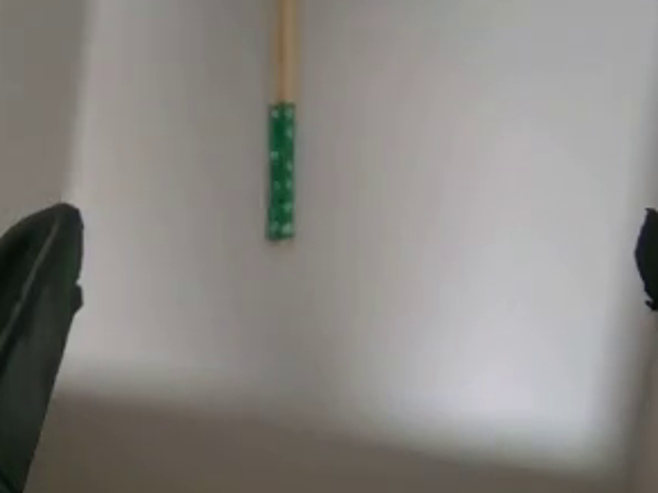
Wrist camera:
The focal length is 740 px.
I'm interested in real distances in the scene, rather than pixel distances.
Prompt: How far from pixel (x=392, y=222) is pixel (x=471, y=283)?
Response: It comes to 0.053 m.

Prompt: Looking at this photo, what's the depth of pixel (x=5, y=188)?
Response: The depth is 0.324 m.

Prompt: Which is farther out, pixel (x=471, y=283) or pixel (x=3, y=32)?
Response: My answer is pixel (x=471, y=283).

